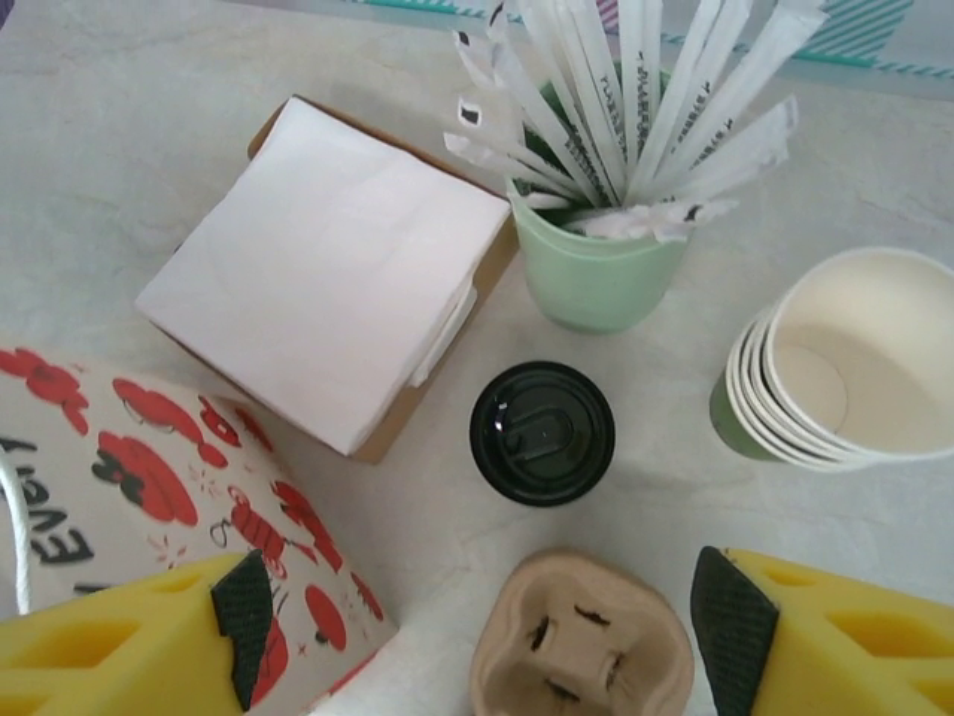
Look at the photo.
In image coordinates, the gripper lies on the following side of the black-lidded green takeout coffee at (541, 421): left.
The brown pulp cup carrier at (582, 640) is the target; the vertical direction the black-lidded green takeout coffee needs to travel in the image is down.
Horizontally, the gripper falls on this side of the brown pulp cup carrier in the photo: left
